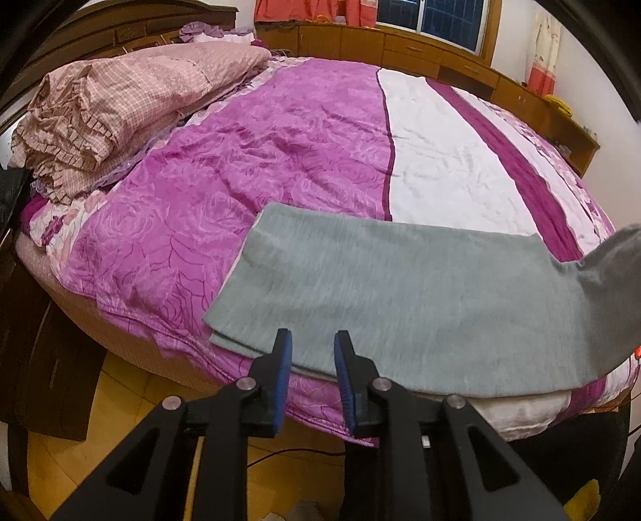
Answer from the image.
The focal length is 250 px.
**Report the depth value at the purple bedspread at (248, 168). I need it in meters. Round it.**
0.30 m

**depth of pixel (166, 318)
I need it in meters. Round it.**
0.18 m

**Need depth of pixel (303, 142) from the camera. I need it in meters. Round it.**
0.32 m

